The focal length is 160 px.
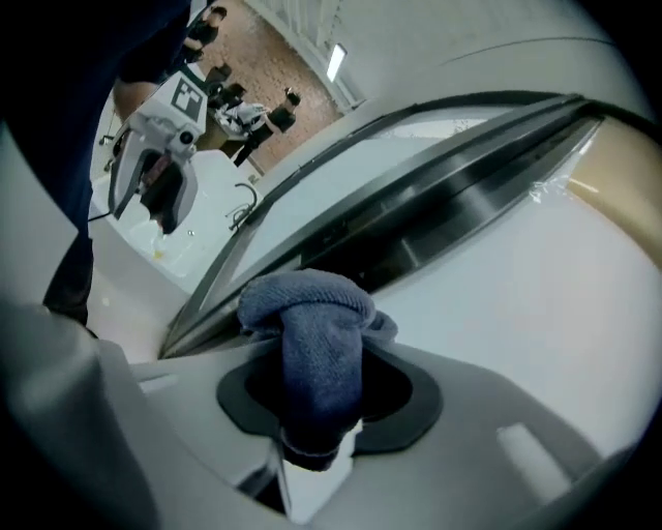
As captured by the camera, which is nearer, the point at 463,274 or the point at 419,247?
the point at 463,274

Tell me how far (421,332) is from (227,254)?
164.1cm

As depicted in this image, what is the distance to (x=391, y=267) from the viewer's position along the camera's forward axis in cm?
19.4

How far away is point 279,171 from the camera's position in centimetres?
225.9

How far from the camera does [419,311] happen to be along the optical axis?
148mm

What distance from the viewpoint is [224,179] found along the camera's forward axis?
54.75 inches

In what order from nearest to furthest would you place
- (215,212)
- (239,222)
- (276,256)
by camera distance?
1. (276,256)
2. (239,222)
3. (215,212)

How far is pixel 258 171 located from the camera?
3.146 metres

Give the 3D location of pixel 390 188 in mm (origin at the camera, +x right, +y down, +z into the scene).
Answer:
(98, -118, 235)

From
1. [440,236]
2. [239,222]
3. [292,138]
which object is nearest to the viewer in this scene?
[440,236]

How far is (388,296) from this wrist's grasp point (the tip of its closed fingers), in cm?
10.8

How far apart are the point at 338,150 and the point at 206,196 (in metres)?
1.531

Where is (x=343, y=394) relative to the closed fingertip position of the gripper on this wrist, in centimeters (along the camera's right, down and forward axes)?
(1.4, 1.8, -4.0)

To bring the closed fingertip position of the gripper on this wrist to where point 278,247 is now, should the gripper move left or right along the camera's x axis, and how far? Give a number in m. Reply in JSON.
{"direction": "left", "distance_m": 0.103}

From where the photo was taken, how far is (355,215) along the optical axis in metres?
0.252

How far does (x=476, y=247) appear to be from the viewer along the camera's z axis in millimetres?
147

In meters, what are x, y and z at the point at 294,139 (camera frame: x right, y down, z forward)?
(-0.800, -2.654, 2.862)

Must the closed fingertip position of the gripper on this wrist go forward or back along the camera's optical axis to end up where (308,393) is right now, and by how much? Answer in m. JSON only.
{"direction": "back", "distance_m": 0.041}

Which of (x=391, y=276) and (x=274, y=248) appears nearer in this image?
(x=391, y=276)

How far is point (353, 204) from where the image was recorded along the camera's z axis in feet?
0.832

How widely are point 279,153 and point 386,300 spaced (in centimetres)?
390.7

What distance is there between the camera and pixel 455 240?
0.161 metres

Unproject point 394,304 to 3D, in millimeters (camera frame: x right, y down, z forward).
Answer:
(74, 51, 170)

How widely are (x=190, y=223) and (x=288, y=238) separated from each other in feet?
4.732

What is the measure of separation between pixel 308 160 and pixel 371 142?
4.866 ft

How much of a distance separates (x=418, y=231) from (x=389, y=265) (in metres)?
0.067

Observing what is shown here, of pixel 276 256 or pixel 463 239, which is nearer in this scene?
pixel 463 239
